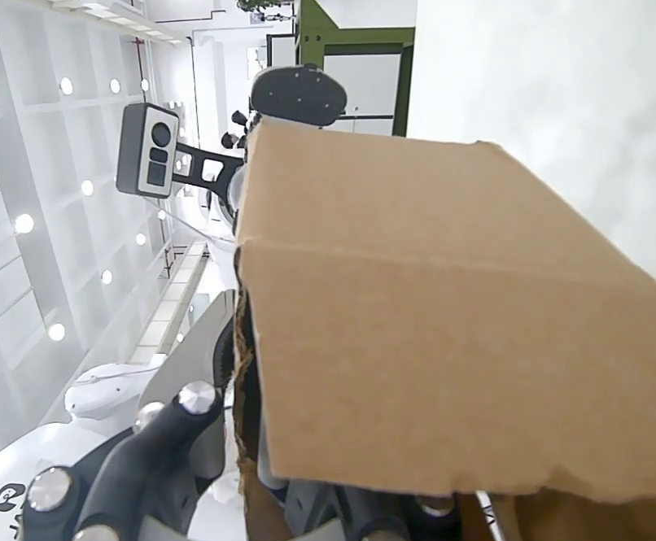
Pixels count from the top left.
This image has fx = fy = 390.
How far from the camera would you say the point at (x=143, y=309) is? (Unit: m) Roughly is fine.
5.9

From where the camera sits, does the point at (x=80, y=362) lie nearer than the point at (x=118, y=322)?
yes

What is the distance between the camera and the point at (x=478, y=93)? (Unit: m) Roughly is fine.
0.4

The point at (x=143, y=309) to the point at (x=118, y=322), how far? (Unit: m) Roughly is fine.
0.5

